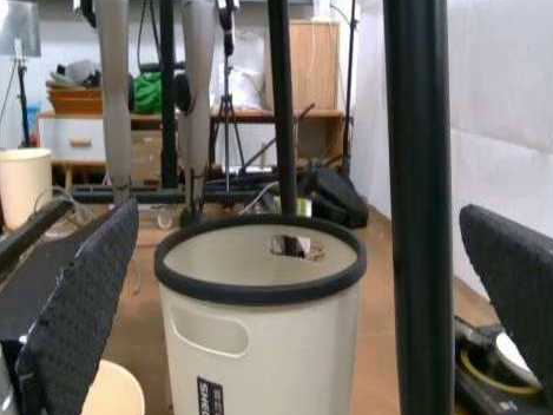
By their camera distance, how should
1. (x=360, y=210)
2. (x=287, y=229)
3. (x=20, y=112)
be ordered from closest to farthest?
(x=287, y=229) → (x=360, y=210) → (x=20, y=112)

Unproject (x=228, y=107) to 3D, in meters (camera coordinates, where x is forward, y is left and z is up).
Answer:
(2.134, 0.276, 0.420)

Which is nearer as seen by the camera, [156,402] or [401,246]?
[401,246]

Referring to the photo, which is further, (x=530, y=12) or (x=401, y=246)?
(x=530, y=12)

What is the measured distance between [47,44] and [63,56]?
10.2cm

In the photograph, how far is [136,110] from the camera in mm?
2123

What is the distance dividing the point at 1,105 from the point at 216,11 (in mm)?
2014

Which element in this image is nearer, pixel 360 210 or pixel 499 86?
pixel 499 86

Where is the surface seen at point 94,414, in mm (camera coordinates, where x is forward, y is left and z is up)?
(543, 267, -228)

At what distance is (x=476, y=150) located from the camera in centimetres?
118.9

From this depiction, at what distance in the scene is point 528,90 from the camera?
98.5 centimetres

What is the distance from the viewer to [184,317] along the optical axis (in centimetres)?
34.5

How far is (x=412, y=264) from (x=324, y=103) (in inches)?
79.92

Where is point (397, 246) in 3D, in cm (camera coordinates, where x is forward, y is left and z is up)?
(33.7, -10.5, -2.6)

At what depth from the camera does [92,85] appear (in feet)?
7.010

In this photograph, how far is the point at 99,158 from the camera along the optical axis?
2.153 meters

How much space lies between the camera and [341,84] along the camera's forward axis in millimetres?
2282

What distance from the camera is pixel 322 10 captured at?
2275 mm

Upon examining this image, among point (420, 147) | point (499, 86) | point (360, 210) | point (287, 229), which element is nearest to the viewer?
point (420, 147)

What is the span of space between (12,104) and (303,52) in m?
1.866

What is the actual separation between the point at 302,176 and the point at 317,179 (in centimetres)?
8.6

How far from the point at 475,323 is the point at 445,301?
0.944 metres

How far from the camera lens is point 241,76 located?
2.436 metres
